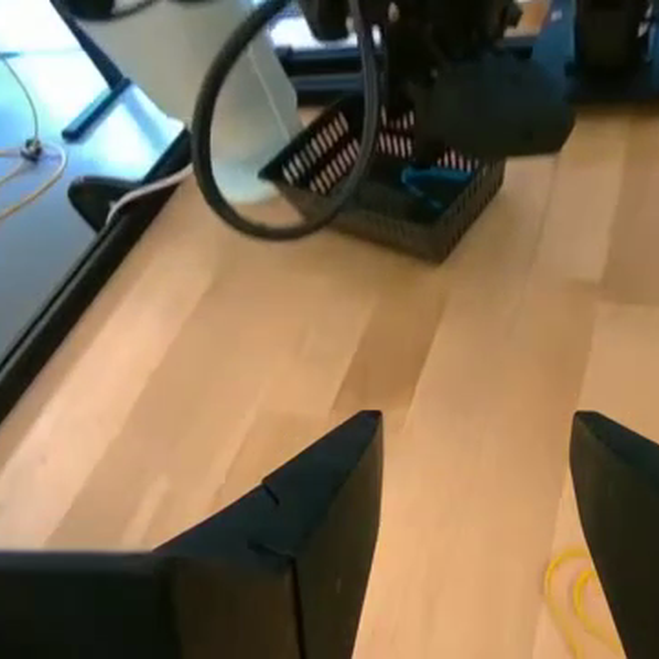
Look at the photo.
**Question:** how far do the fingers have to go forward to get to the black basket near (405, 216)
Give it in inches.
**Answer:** around 12.3 inches

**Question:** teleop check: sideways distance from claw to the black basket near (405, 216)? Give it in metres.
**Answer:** left: 0.022 metres

